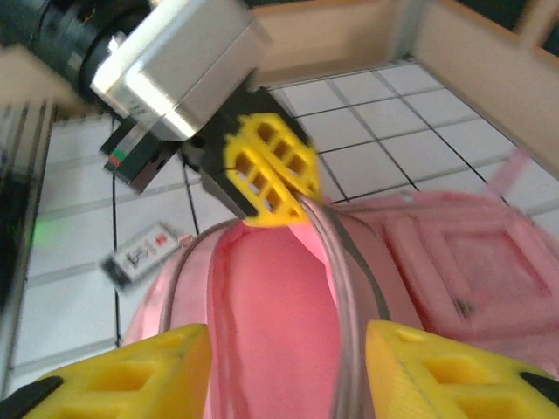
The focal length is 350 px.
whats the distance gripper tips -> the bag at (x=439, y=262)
24.1 cm.
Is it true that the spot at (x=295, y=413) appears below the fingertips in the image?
Yes.
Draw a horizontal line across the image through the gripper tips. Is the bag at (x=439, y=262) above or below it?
Above.
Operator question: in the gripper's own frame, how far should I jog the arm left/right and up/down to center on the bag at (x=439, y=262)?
Right 13.4 cm, down 9.6 cm.
